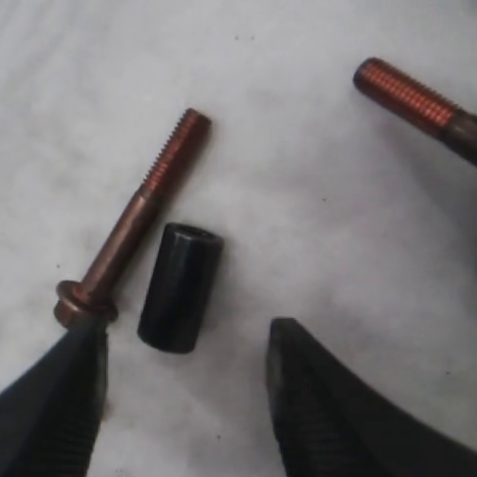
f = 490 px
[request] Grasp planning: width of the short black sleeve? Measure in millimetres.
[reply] 18 millimetres
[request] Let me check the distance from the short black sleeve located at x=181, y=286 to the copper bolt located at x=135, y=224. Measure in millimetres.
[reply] 23 millimetres
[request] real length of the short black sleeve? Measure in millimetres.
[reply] 36 millimetres
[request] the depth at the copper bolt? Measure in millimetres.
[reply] 142 millimetres
